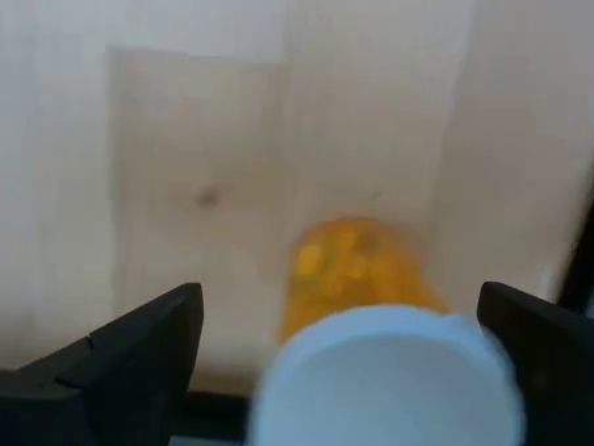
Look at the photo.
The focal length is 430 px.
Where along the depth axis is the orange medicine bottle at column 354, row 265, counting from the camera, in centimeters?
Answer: 11.9 centimeters
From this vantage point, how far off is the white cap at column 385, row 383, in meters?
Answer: 0.067 meters
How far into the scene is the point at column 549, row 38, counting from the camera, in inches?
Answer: 4.5 inches
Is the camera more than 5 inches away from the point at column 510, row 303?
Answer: No
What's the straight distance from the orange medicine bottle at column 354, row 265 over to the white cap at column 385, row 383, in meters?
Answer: 0.053 meters
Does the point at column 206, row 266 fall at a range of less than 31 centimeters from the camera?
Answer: Yes
